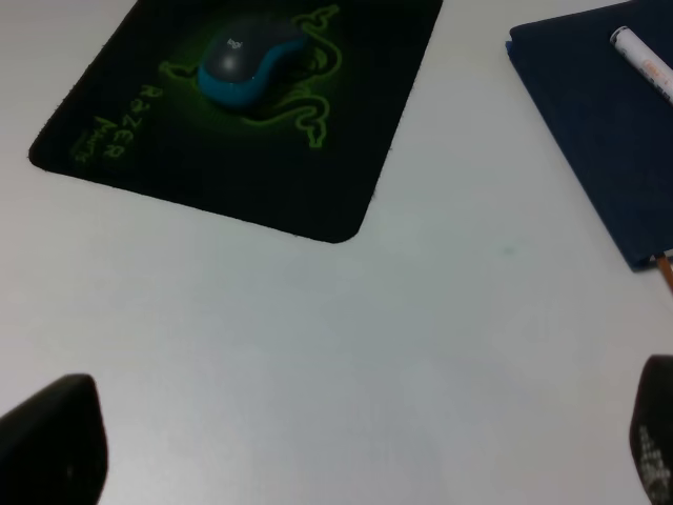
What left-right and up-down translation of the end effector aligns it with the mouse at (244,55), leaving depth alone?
Left: 2.8 in, then up: 1.1 in

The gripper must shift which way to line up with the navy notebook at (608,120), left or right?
Right

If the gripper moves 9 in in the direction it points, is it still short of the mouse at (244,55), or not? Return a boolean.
True

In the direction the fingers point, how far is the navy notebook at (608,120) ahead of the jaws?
13.2 in

